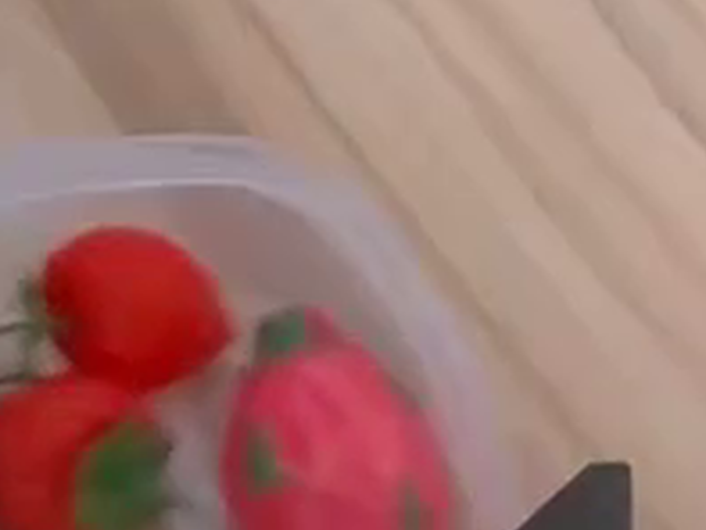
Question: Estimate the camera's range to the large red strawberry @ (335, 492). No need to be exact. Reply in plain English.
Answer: 10 inches or so.

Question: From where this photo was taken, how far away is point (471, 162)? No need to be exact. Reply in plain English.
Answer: 13 inches, roughly.

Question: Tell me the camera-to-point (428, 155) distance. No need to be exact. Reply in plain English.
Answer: It's roughly 13 inches from the lens.

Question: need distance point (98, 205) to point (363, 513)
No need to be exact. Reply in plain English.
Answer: Around 5 inches.

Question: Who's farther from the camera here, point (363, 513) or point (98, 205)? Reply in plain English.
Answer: Point (98, 205), by depth.

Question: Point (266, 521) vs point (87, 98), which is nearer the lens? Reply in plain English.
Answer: Point (266, 521) is the nearer one.

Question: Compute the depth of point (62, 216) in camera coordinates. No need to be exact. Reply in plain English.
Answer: Its depth is about 13 inches.

